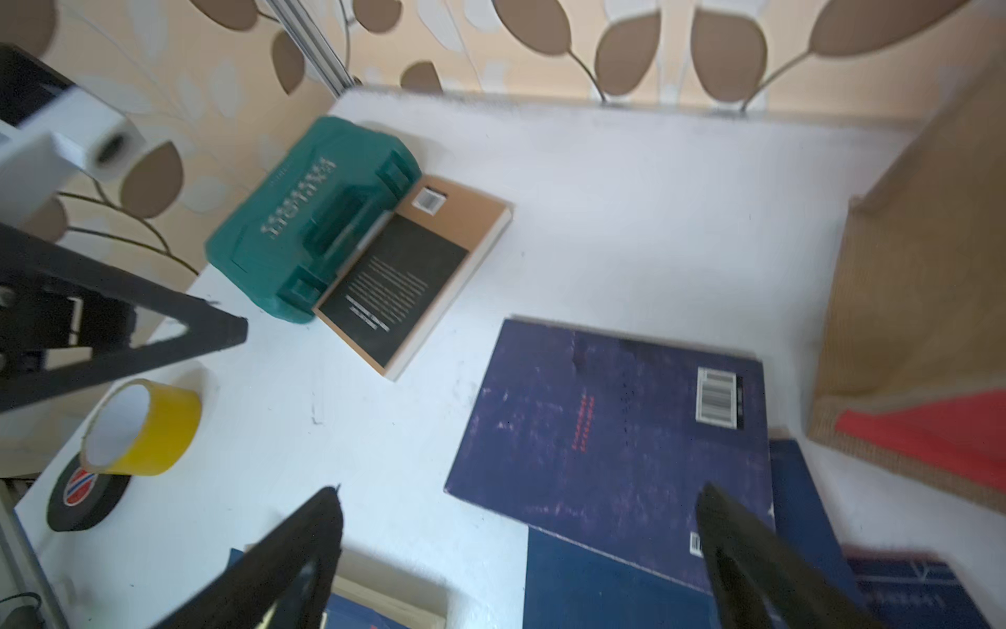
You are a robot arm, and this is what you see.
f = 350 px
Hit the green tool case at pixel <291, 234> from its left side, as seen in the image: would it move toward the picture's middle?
yes
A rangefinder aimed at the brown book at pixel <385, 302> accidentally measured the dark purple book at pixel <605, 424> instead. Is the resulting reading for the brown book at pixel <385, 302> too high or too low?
too low
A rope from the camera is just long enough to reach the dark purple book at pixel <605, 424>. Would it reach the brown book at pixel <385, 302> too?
no
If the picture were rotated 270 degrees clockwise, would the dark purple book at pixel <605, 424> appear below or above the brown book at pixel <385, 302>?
above
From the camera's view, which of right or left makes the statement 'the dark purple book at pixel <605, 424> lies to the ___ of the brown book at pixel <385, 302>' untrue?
left
